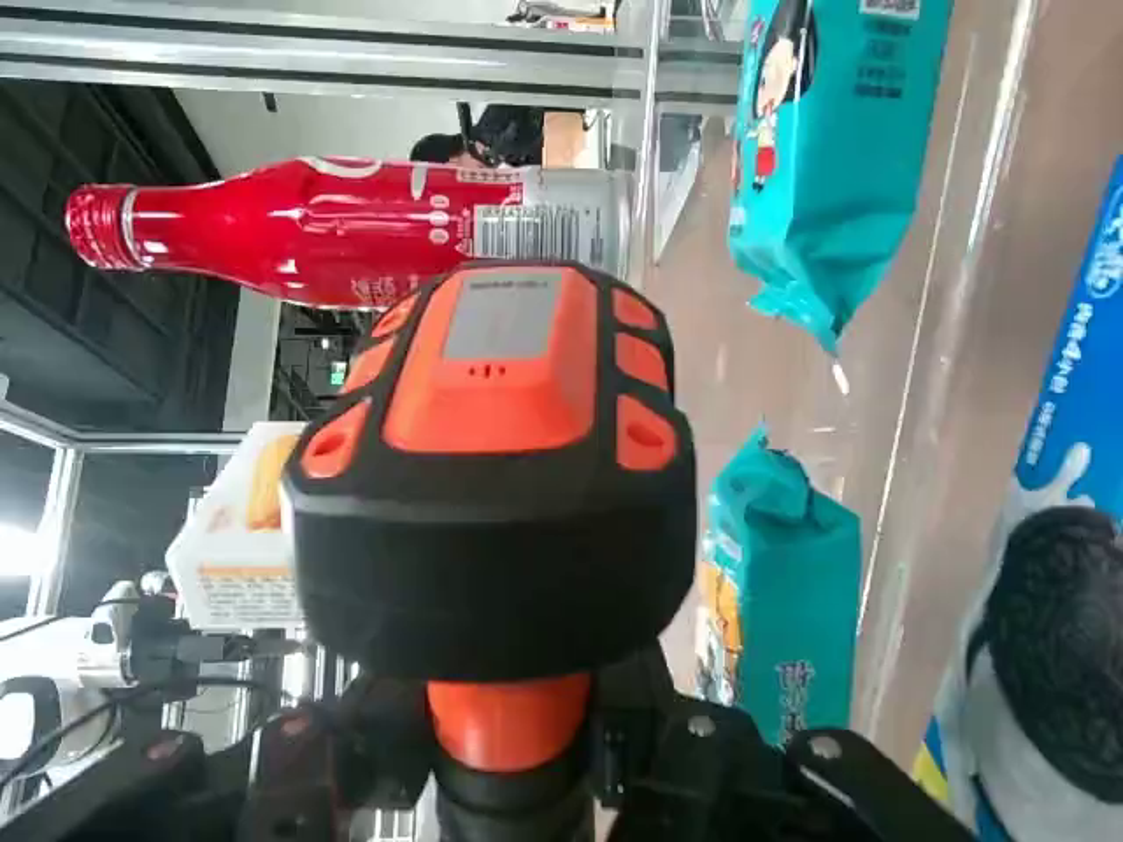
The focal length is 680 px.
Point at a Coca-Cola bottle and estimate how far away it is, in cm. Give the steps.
Pixel: (321, 232)
Edge pixels: (69, 232), (625, 232)
Size in pixels = 625 - 69 = 556 px
Real size ≈ 18.6 cm
Distance = focal length × real size / size in pixels = 680 × 18.6 / 556 = 22.7 cm
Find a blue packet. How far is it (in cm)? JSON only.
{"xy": [839, 78], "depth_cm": 14.9}
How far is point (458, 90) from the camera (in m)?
0.505
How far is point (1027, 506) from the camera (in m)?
0.139
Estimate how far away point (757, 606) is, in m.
0.179
